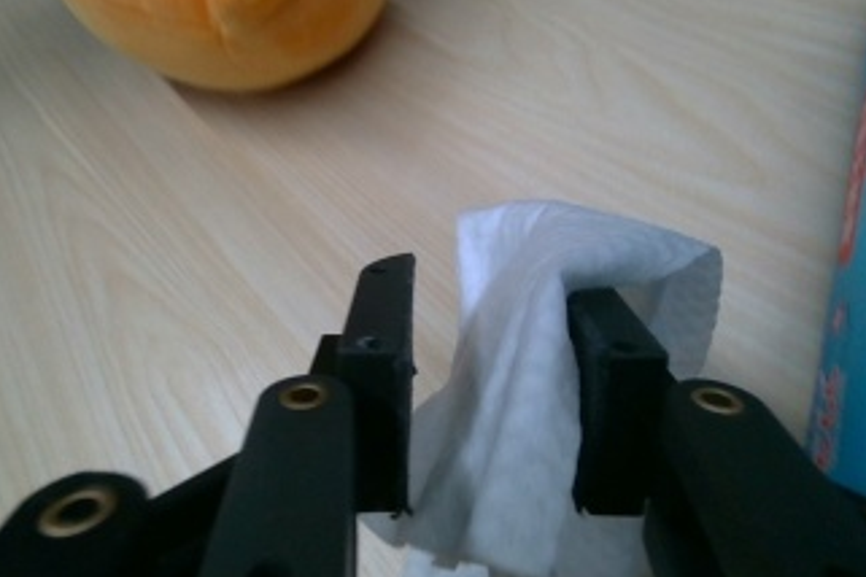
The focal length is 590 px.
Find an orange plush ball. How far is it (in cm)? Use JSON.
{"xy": [238, 9], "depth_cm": 18.9}
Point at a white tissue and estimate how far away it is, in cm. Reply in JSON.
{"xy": [495, 430], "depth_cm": 7.8}
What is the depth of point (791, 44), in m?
0.196
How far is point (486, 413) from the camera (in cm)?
8.0
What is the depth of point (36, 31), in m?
0.329
